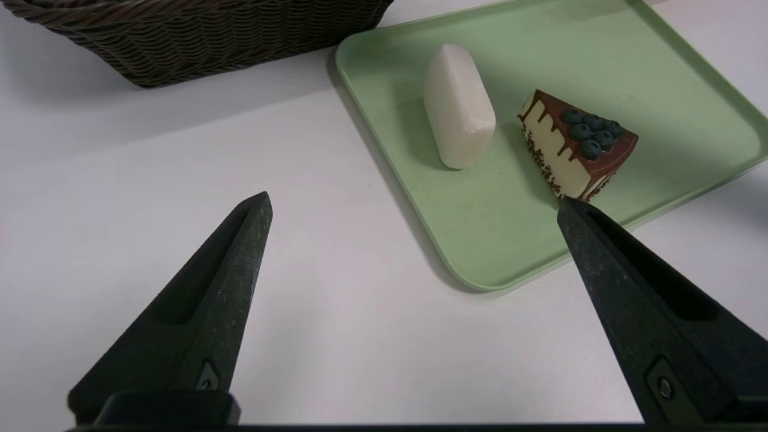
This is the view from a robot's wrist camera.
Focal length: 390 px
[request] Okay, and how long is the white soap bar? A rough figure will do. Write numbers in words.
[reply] nine centimetres
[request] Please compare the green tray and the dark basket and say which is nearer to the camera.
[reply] the dark basket
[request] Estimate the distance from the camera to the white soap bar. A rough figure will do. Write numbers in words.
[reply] twenty-eight centimetres
